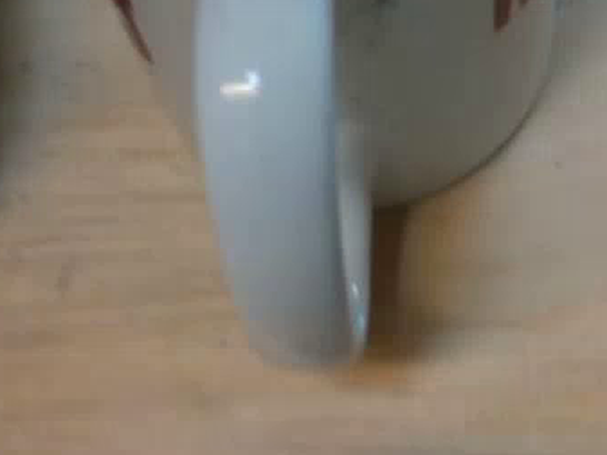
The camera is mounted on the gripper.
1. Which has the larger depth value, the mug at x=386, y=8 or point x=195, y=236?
Point x=195, y=236
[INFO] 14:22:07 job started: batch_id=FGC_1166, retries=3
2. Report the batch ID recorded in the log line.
FGC_1166
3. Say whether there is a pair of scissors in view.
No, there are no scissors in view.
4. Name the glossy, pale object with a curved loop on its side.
A white mug
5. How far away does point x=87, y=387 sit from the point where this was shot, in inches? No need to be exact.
8 inches
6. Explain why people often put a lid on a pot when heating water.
A lid traps heat and steam, so the water boils faster and uses less energy.
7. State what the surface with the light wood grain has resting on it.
A white mug is resting on the wooden surface.
